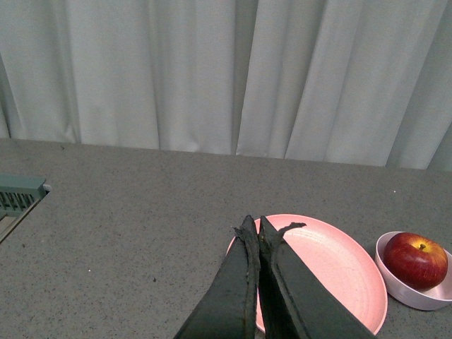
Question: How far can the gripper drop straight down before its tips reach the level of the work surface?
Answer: 29.0 cm

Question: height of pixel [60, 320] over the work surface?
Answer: 0.0 cm

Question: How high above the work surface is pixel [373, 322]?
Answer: 2.0 cm

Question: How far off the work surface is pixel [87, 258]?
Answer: 0.0 cm

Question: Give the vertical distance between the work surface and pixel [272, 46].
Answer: 26.7 cm

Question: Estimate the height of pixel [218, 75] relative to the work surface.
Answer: 20.0 cm

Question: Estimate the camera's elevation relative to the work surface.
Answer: 36.0 cm

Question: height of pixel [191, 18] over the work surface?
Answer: 30.6 cm

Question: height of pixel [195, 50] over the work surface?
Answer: 24.6 cm

